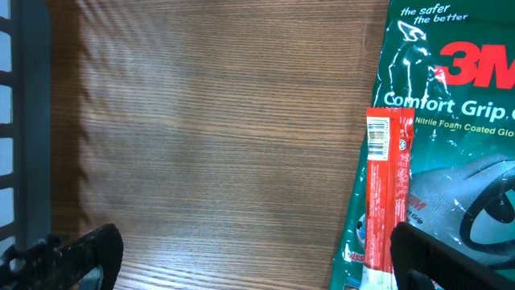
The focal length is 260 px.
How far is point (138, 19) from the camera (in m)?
0.22
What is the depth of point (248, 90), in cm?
21.7
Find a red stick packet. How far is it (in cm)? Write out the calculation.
Pixel: (389, 120)
Edges: (366, 198), (407, 199)
Apparent size = sqrt((407 - 366)**2 + (199 - 198)**2) = 41 px
Real size ~ 2.8 cm
Distance from the camera = focal length * real size / apparent size = 260 * 2.8 / 41 = 17.8 cm
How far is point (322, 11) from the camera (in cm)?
20.8
